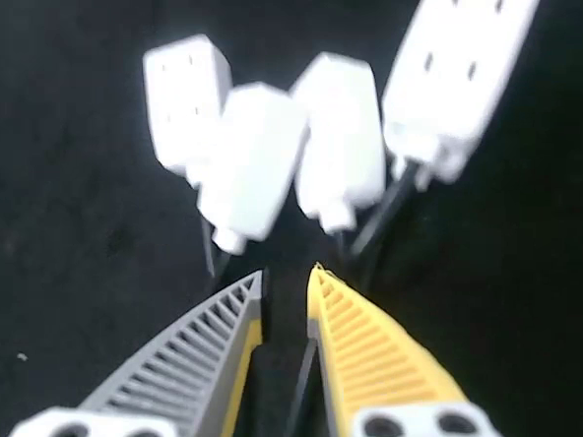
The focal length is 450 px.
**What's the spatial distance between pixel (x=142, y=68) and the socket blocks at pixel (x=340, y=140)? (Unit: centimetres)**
Best guess: 12.0 centimetres.

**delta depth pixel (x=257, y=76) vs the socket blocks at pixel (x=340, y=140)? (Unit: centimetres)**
Pixel (x=257, y=76) is farther by 4.9 centimetres.

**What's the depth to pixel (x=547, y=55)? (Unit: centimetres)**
16.0 centimetres, roughly.

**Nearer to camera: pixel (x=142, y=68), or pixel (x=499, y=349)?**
Looks like pixel (x=499, y=349).

